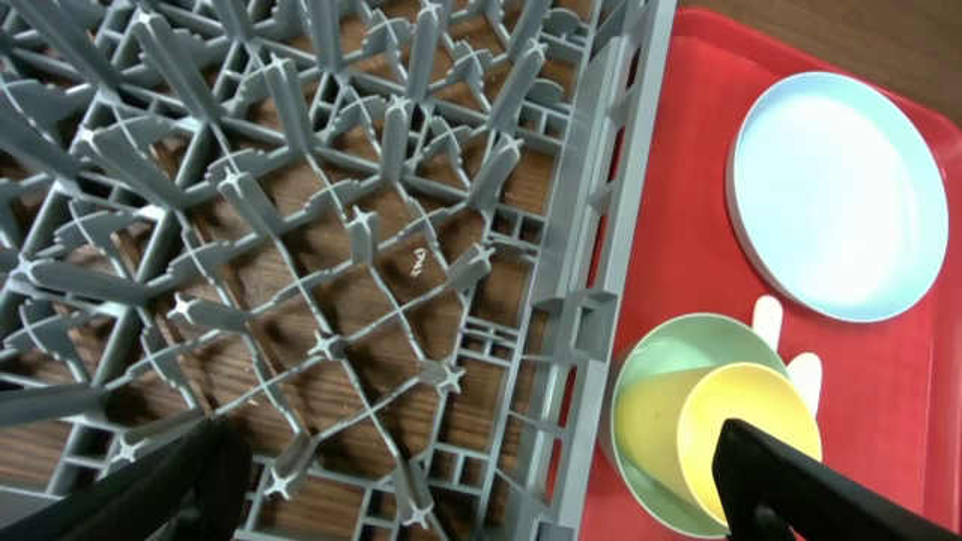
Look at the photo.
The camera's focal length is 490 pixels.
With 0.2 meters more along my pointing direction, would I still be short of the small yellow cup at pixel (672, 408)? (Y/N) N.
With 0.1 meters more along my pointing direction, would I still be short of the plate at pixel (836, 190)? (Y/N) Y.
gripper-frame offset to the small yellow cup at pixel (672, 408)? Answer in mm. 90 millimeters right, 85 millimeters down and 106 millimeters forward.
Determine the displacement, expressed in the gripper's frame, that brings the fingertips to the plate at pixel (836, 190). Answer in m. 0.268 meters right, 0.033 meters down and 0.285 meters forward.
